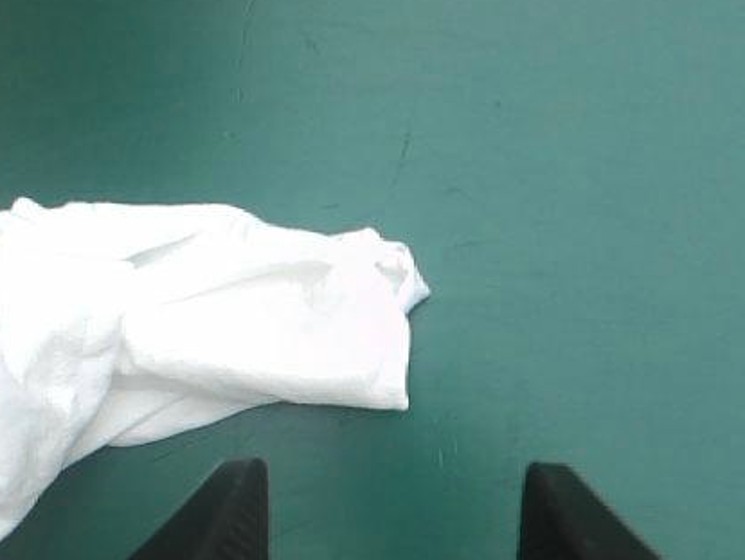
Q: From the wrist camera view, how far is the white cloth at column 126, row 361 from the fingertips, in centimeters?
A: 21.3
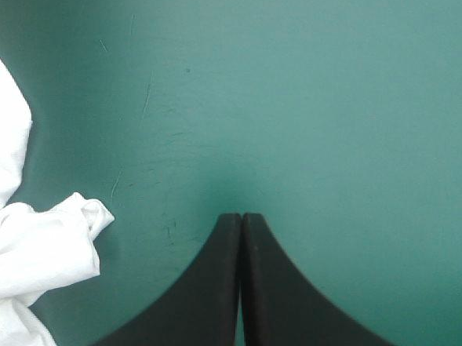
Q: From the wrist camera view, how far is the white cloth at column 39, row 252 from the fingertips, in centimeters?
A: 23.5
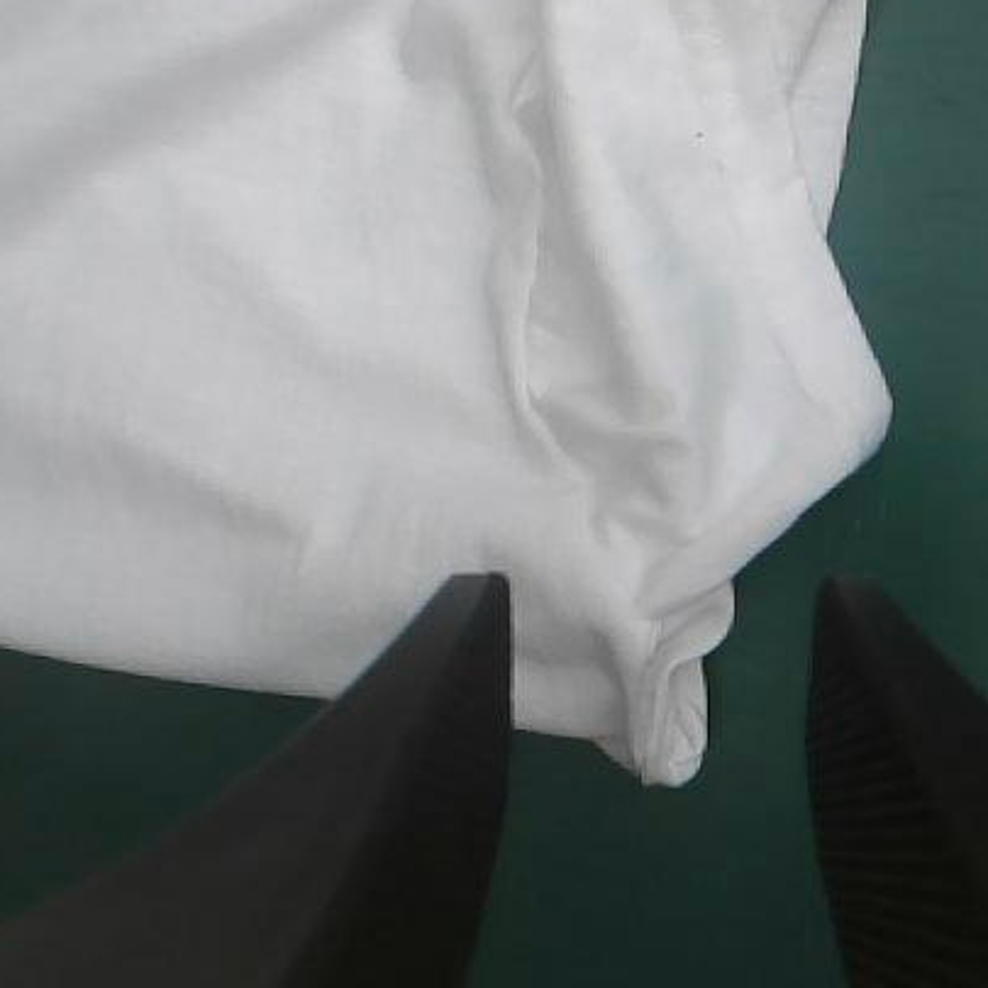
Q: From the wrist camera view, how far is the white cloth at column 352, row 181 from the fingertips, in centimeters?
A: 20.0
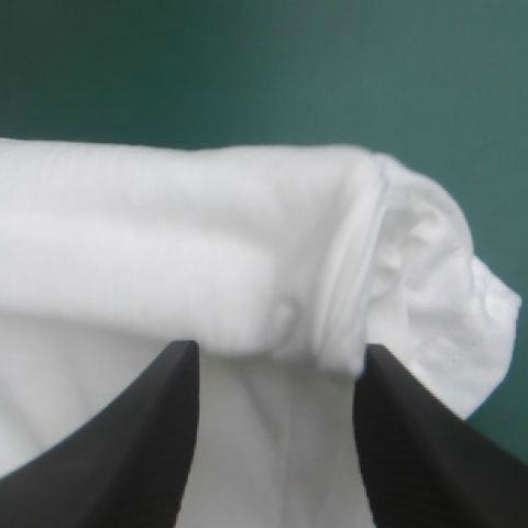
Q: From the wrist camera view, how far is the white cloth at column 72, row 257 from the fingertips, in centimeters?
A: 7.7
